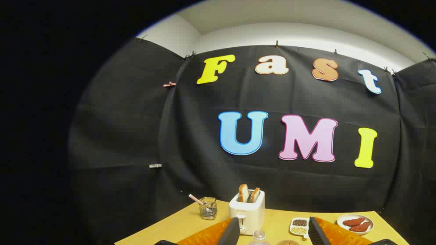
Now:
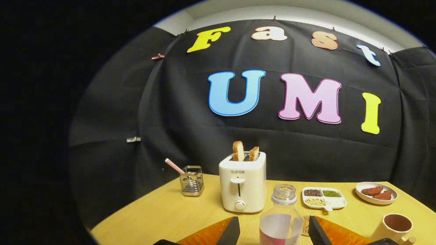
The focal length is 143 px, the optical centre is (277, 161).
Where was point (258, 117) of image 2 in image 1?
[261, 156]
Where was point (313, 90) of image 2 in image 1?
[310, 131]
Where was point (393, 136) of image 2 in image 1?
[389, 166]
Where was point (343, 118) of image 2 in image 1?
[337, 156]
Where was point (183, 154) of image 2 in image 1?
[200, 182]
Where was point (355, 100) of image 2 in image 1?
[350, 137]
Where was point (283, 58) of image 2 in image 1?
[284, 96]
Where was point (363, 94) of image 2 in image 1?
[360, 129]
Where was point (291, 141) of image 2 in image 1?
[289, 177]
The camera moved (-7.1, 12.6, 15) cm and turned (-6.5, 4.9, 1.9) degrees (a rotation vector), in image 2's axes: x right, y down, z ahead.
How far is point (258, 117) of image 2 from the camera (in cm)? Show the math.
Same point in image 1: (261, 156)
Lens distortion: too large to triangulate
Estimated depth ≈ 66.2 cm
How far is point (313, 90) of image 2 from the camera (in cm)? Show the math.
Same point in image 1: (310, 131)
Lens distortion: too large to triangulate
Estimated depth ≈ 65.5 cm
